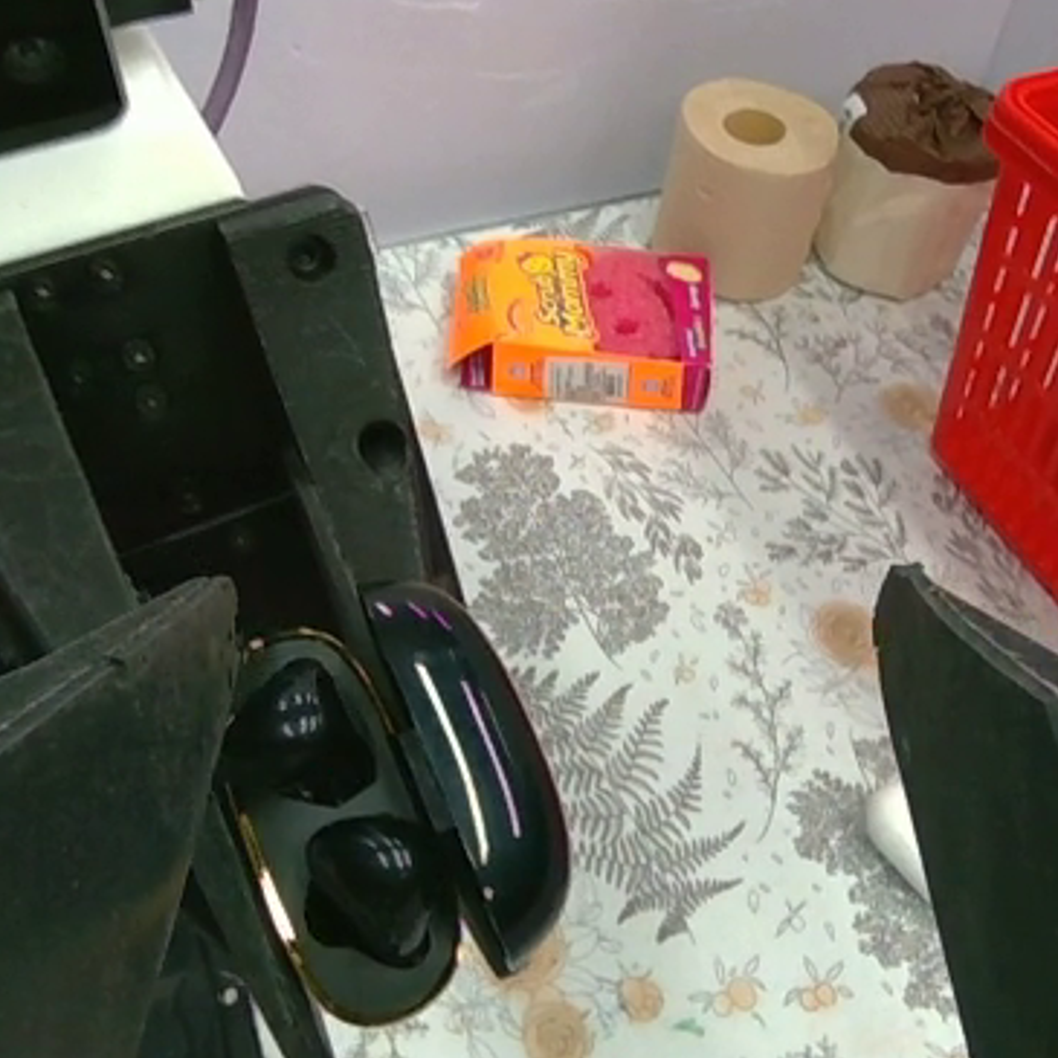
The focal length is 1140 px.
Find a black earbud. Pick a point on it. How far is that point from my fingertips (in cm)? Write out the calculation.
Where the fingertips would meet: at (555, 603), depth ~ 14.9 cm
Black earbud: at (369, 862), depth ~ 14.3 cm
Ahead = object depth - fingertip depth = 14.3 - 14.9 = -0.6 cm
Right of the fingertips ~ -2.3 cm
Down from the fingertips ~ 3.2 cm
Total distance = sqrt(ahead**2 + right**2 + down**2) = sqrt((-0.6)**2 + (-2.3)**2 + 3.2**2) = 4.0 cm
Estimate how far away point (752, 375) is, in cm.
73.4
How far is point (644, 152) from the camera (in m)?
0.885
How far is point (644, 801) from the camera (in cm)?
54.3
